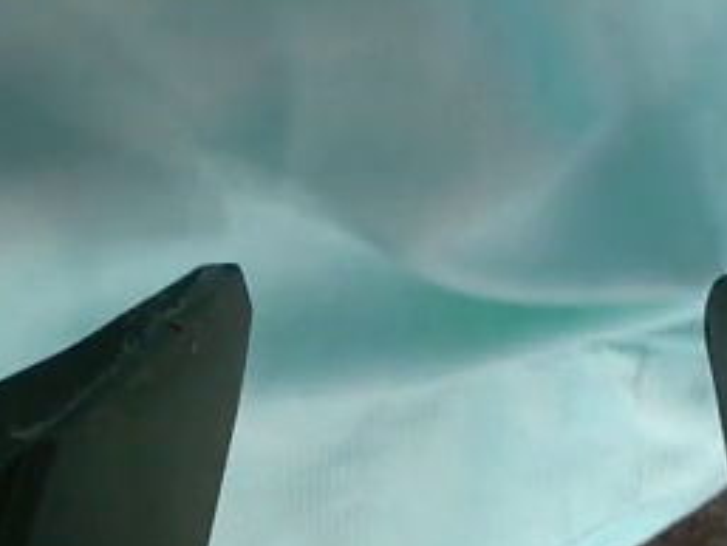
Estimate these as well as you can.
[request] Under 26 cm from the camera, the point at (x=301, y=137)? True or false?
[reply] true
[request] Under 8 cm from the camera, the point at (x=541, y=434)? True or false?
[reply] false
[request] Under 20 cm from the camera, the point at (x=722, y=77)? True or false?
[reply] true
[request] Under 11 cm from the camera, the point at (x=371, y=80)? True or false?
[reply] false
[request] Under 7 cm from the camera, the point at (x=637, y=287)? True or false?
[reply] false
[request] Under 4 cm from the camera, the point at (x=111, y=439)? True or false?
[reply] false
